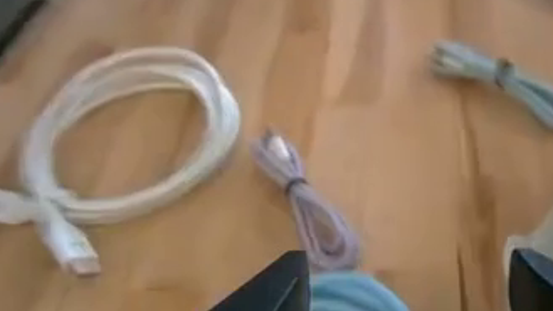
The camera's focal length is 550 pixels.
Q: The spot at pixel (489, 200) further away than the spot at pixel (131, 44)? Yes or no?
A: No
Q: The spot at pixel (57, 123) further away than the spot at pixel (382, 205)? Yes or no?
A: Yes
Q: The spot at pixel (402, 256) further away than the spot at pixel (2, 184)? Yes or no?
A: No
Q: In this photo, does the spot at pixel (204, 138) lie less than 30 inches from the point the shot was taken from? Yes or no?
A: Yes
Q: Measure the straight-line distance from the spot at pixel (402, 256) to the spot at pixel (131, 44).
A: 12.1 inches
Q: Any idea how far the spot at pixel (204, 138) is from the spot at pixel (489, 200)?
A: 7.2 inches
